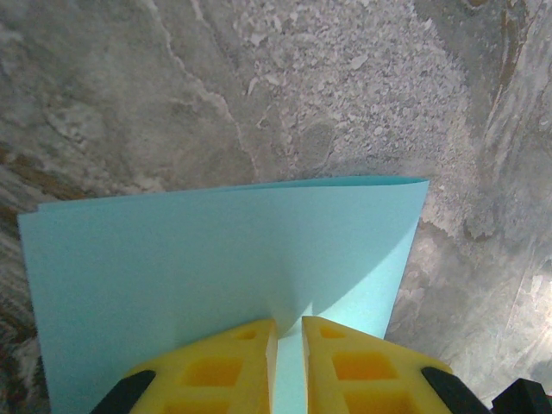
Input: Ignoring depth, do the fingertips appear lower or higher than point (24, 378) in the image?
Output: Higher.
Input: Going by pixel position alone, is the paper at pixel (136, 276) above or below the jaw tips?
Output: Above.
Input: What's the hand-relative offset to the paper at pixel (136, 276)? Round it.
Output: Left: 3cm, up: 3cm and back: 2cm.
